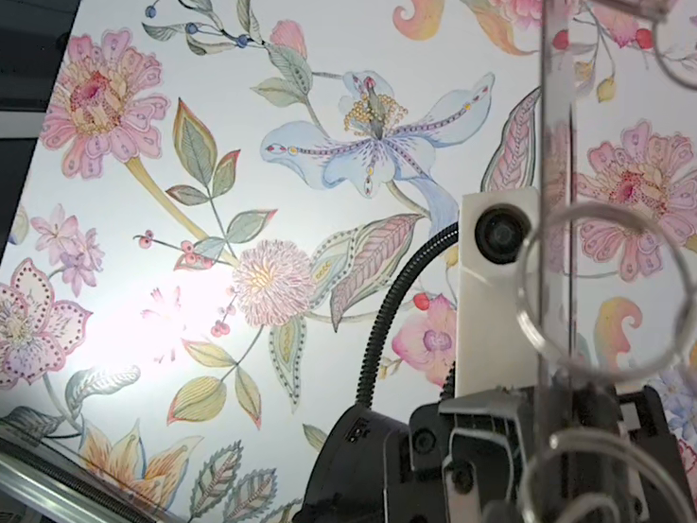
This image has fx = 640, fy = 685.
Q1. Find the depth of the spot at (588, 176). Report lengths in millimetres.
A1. 617

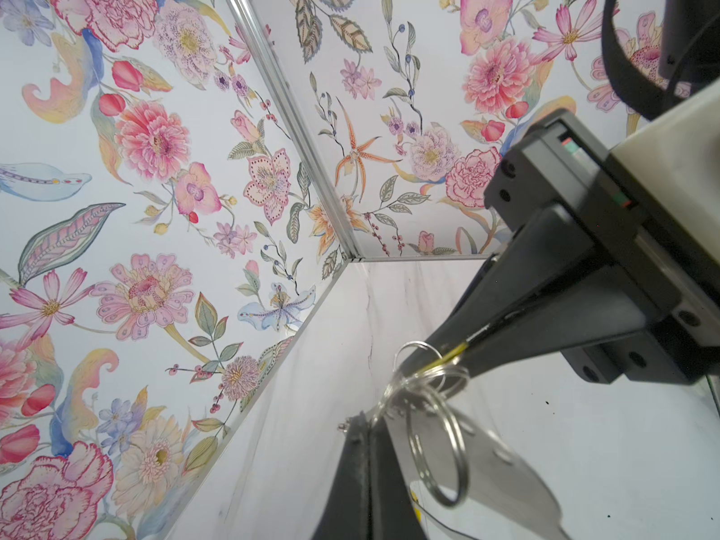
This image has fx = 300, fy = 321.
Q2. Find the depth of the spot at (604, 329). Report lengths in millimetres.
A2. 94

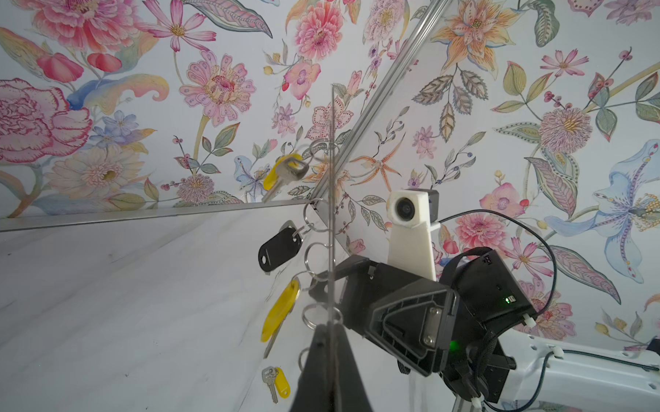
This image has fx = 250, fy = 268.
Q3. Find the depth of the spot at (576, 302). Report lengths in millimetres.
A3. 575

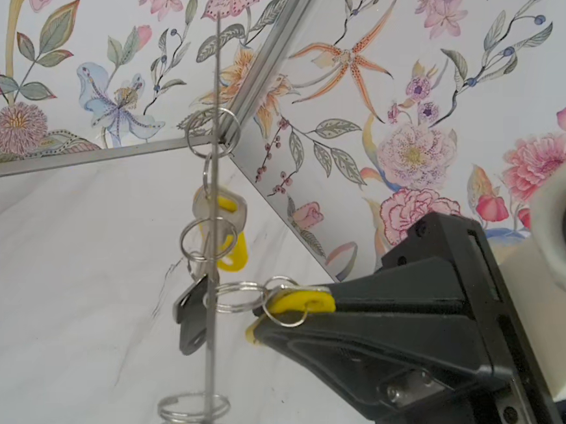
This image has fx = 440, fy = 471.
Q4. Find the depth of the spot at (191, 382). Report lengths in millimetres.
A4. 527

